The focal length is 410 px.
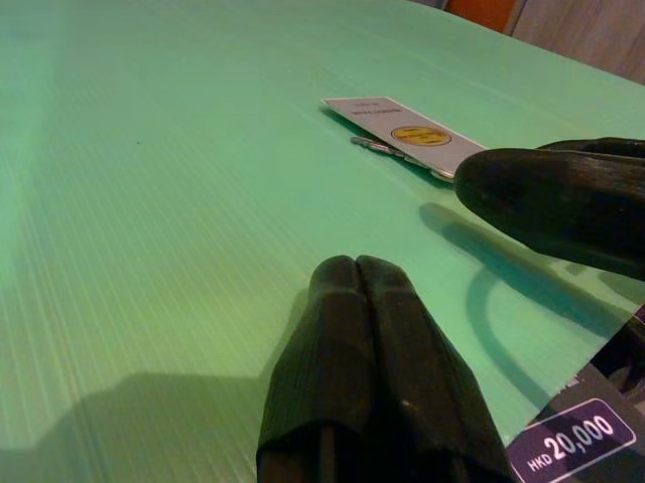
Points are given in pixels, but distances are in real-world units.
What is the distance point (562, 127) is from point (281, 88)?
174 mm

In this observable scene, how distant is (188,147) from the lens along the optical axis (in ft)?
0.562

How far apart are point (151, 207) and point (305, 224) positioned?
0.053 metres

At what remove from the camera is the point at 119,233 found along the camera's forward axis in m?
0.129

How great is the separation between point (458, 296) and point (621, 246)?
44mm

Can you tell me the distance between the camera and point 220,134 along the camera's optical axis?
182mm

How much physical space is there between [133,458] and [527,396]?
91mm

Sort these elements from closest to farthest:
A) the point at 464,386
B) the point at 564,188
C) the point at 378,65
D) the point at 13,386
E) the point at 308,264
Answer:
the point at 464,386, the point at 13,386, the point at 564,188, the point at 308,264, the point at 378,65

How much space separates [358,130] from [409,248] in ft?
0.287

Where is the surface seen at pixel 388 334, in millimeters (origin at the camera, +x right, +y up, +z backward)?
(10, -15, -68)

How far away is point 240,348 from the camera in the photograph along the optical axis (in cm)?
10.2

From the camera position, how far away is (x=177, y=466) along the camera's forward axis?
80 mm

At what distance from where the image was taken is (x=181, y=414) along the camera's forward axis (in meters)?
0.088

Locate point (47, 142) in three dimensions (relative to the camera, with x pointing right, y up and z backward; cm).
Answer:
(-11.0, 4.1, -16.0)

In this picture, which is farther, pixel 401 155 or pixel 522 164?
pixel 401 155

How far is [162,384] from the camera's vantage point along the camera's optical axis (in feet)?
0.304

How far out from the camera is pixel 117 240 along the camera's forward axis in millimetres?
126

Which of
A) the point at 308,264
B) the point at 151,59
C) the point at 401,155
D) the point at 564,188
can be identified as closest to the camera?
the point at 564,188

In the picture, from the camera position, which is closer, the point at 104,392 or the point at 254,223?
the point at 104,392

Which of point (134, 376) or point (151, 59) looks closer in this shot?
point (134, 376)

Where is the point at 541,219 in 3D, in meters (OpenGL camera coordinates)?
(0.059, 0.007, -0.113)

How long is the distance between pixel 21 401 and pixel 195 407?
3.5cm

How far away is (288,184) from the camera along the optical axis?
0.161m
